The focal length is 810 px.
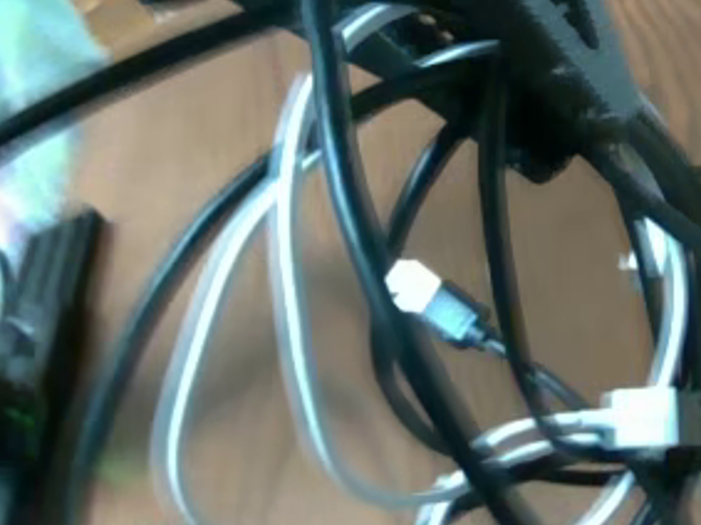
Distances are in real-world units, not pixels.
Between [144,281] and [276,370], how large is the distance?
0.16 meters

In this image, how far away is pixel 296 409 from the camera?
0.41 metres

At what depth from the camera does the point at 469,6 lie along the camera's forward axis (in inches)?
5.27

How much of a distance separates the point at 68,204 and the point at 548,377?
0.49 m

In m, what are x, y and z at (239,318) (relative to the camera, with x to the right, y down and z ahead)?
(-0.065, 0.034, 0.487)

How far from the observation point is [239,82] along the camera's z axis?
27.70 inches

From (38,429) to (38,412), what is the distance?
1.1 centimetres

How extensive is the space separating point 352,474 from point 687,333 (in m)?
0.21

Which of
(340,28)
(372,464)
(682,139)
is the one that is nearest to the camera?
(340,28)

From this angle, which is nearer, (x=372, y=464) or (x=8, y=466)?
(x=372, y=464)

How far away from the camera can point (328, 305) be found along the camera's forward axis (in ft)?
1.50

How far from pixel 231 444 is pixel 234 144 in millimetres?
283

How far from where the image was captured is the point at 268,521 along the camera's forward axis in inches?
14.66

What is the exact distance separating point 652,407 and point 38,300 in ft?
1.56

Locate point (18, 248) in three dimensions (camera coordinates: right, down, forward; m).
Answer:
(-0.245, -0.009, 0.623)

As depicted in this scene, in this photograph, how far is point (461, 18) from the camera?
0.449 feet

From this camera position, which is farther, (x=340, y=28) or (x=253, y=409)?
(x=253, y=409)

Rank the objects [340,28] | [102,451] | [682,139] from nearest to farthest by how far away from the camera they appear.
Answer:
1. [340,28]
2. [682,139]
3. [102,451]

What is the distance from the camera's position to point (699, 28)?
47.3cm

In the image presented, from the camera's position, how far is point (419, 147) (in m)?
0.52

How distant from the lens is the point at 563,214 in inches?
16.51

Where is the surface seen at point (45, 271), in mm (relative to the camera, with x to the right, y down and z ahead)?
(-210, 7, 581)

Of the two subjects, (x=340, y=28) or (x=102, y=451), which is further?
(x=102, y=451)
